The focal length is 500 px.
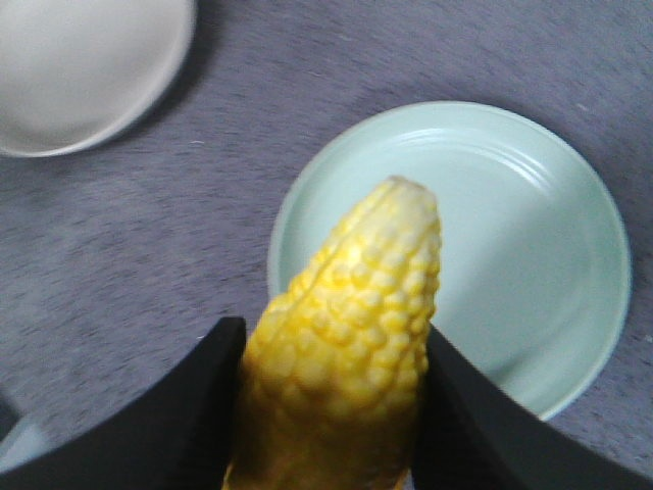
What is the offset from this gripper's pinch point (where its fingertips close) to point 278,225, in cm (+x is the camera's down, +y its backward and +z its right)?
(-3.2, -18.3, -3.0)

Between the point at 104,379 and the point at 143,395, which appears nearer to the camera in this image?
the point at 143,395

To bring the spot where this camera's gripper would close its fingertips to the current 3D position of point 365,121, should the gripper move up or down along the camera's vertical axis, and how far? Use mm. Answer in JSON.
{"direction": "up", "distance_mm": 95}

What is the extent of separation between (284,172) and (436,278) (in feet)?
0.83

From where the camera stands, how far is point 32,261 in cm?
35.2

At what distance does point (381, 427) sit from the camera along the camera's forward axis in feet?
0.27

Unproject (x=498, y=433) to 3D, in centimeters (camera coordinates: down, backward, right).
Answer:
(2.9, -7.3, 2.5)

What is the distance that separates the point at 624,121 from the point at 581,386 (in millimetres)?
162

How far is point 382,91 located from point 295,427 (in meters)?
0.29

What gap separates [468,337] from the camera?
0.29 metres

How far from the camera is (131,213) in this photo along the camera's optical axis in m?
0.35

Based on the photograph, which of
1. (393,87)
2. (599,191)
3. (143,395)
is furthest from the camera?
(393,87)

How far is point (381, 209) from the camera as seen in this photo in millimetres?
89

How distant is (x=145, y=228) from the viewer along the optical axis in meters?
0.34

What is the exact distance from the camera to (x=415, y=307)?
0.282 ft

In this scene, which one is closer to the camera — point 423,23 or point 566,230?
point 566,230

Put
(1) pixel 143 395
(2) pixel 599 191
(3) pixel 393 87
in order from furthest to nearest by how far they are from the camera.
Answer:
(3) pixel 393 87 → (2) pixel 599 191 → (1) pixel 143 395

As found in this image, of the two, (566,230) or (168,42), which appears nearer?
(566,230)

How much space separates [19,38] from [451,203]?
358 millimetres

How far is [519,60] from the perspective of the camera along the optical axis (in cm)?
33.1

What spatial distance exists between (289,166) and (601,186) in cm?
18.5

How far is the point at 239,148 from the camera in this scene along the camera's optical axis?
1.136 feet

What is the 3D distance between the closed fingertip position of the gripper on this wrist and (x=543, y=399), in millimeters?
184

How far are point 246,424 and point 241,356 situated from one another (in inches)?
0.61

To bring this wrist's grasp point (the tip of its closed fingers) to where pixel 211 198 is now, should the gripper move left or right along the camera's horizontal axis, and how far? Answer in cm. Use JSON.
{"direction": "left", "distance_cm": 7.8}

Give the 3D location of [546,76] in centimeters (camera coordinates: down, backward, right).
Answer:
(-9.7, -32.5, 14.0)

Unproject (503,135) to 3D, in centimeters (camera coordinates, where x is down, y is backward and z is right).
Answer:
(-5.5, -30.1, 10.5)
